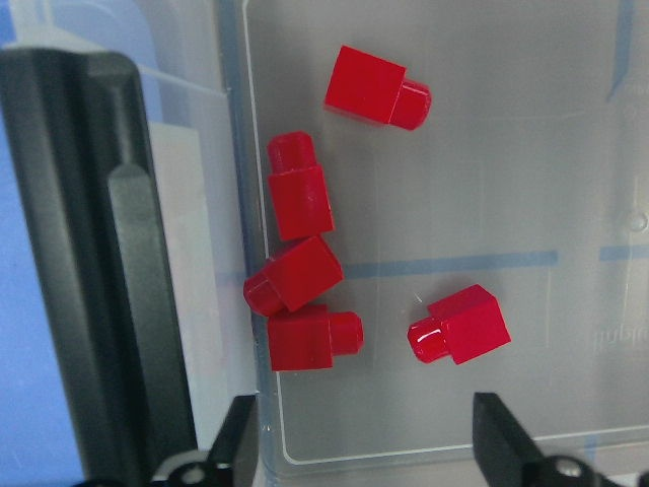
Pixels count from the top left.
In the pointing direction, the distance still to close between the jaws and the red block at [462, 329] is 0.127 m.
With respect to the fingers, the red block at [462, 329] is located on the right.
